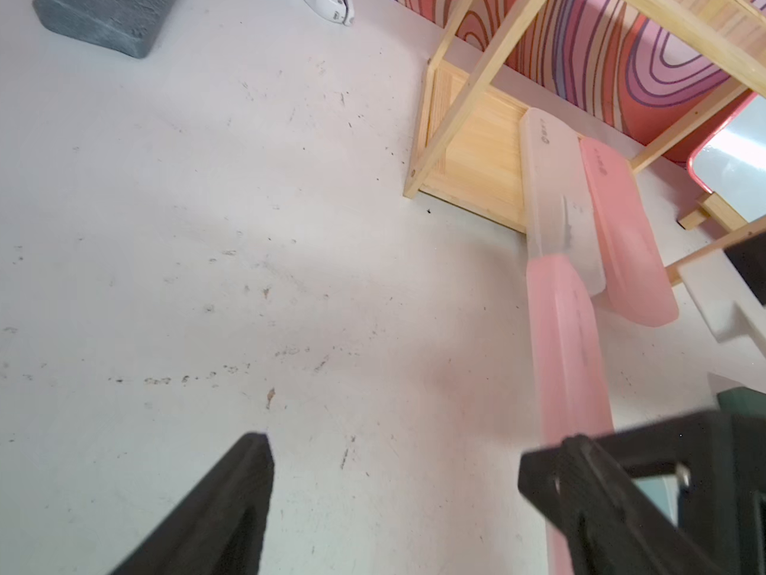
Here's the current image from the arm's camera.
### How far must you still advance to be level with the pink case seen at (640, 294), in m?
0.251

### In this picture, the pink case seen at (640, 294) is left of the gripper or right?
right

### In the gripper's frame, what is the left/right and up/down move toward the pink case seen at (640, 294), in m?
0.210 to the right and 0.132 down

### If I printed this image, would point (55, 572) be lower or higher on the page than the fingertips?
lower

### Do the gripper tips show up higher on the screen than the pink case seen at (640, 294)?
no

